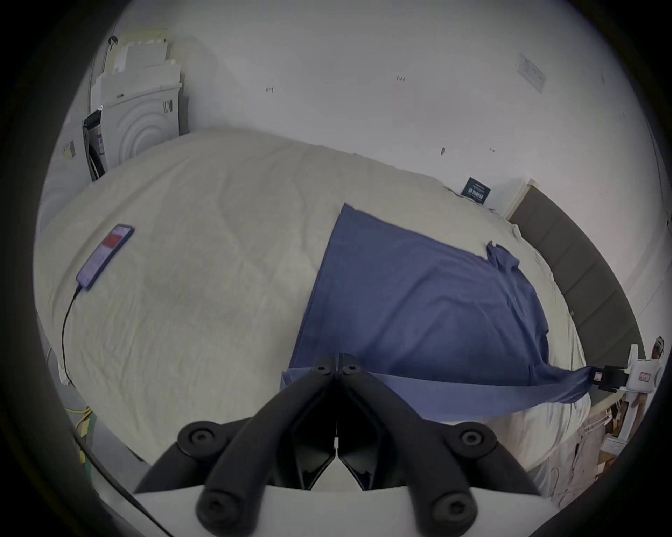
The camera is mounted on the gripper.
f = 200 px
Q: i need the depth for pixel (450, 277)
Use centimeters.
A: 37.5 centimeters
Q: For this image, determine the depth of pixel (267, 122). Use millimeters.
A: 869 millimeters
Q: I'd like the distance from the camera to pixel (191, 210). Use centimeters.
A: 32.9 centimeters
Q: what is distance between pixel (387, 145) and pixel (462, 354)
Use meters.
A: 1.011 meters
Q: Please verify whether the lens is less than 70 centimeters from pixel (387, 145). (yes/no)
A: no
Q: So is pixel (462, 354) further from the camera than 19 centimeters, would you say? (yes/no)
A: yes
